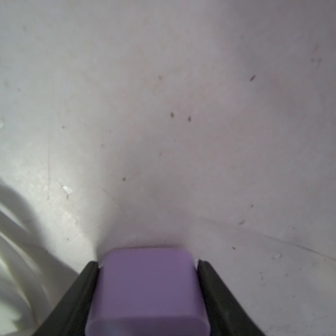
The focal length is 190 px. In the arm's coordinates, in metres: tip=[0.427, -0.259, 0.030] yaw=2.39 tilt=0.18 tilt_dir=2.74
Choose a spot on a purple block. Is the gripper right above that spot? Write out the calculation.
Purple block: pixel (146, 294)
Where the gripper would land: (150, 272)
Offset right in the picture ≈ -0.005 m
Offset up in the picture ≈ 0.008 m (measured in the arm's xy plane; from this camera angle, the point appears below the landing spot)
Picture right, in the arm's axes = (cos(yaw), sin(yaw)) = (cos(2.39), sin(2.39)) = (-0.731, 0.683)
Picture up, in the arm's axes = (-sin(yaw), cos(yaw)) = (-0.683, -0.731)
Move = offset right × picture right + offset up × picture up = -0.005 × (-0.731, 0.683) + 0.008 × (-0.683, -0.731) = (-0.002, -0.009) m
Target = tip + move = (0.427, -0.259) + (-0.002, -0.009) = (0.425, -0.268) m
Distance to move = √((-0.002)² + (-0.009)²) = 0.009 m
Lined up (within 0.02 m)? 0.009 < 0.02, so yes
